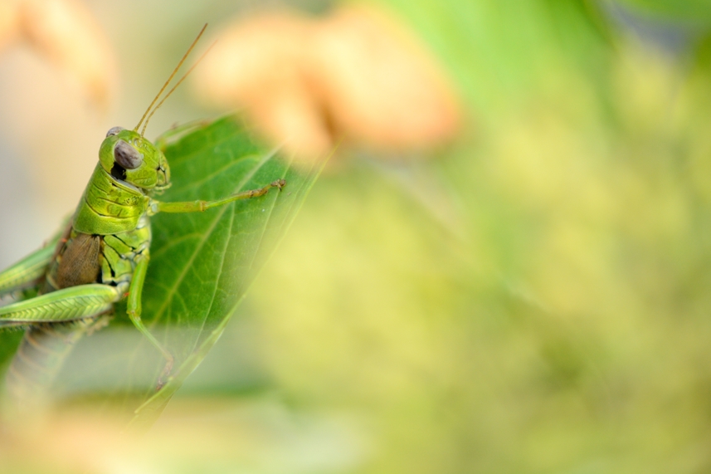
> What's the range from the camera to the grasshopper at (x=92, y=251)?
About 8.4 centimeters
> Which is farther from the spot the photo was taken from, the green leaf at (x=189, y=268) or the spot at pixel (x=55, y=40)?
The spot at pixel (x=55, y=40)
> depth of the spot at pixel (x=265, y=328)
About 10.8 centimeters
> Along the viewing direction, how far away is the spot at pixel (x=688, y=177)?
About 8.4 centimeters
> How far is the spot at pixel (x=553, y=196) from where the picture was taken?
About 9.0 centimeters
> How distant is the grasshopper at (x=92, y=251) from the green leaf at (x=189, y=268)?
About 2.2 centimeters
